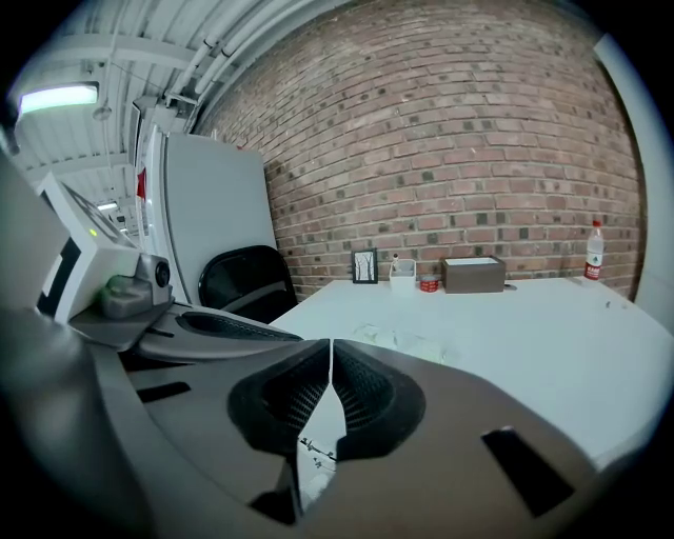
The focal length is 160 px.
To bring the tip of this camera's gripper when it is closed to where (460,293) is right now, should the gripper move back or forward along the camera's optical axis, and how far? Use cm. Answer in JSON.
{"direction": "forward", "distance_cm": 32.4}

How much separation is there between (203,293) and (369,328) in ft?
1.800

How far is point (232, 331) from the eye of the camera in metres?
0.108

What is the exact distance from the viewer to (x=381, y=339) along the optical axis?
0.236 meters

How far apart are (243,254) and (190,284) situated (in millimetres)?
238

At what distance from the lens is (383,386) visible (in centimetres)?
5.7

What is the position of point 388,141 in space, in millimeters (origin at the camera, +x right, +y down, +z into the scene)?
(202, -479, 513)

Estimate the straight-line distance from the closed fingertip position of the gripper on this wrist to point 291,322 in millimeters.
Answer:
397

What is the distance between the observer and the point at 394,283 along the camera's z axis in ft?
1.754

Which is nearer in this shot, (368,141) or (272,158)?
(368,141)

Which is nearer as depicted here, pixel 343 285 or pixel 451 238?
pixel 451 238

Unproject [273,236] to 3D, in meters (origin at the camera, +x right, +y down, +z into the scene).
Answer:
(-0.335, -0.152, 0.810)

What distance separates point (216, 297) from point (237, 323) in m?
0.536

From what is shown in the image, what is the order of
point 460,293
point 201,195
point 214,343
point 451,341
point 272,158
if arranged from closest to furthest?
point 214,343, point 451,341, point 460,293, point 201,195, point 272,158

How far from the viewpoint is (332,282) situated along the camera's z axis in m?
0.761

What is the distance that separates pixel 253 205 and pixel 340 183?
0.429m

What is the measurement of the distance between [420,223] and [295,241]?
622 millimetres

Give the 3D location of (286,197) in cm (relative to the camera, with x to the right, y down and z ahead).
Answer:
(-26.5, -36.4, 80.3)

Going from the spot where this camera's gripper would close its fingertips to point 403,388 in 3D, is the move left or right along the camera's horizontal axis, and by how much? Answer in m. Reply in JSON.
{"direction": "right", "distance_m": 0.033}

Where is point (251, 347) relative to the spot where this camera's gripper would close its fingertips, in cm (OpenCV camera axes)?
(-4.2, -0.5, -2.7)

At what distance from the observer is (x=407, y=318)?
38.8 centimetres

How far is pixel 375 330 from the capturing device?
0.270 meters

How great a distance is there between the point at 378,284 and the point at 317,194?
498 mm

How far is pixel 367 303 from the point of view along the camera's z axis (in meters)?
0.505

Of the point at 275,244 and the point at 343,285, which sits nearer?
the point at 343,285

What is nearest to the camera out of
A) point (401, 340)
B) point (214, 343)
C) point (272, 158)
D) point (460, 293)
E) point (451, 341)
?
point (214, 343)

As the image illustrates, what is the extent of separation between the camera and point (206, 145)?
45.9cm
